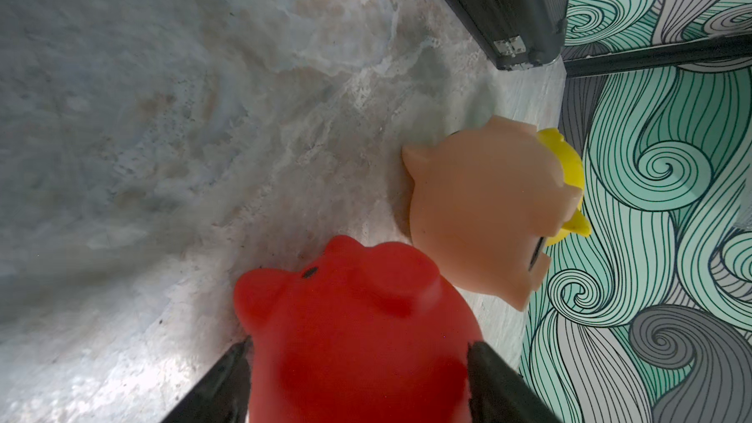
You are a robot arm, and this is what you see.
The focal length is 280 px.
> from the fingertips, is the red piggy bank under 20 millimetres away
(yes/no)
Yes.
